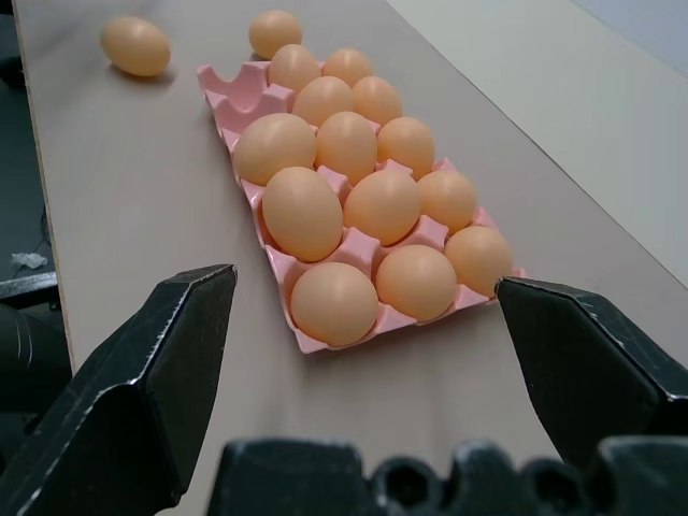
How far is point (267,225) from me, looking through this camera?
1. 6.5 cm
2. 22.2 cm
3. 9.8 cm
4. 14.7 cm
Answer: 2.
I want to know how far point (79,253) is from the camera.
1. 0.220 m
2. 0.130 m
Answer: 1.
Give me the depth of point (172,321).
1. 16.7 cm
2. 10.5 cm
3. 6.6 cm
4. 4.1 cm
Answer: 3.
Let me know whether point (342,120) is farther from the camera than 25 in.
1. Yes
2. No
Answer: 2.
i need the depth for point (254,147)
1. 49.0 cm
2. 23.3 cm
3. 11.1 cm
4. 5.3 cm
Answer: 2.
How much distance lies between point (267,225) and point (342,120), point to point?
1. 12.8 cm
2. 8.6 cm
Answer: 2.
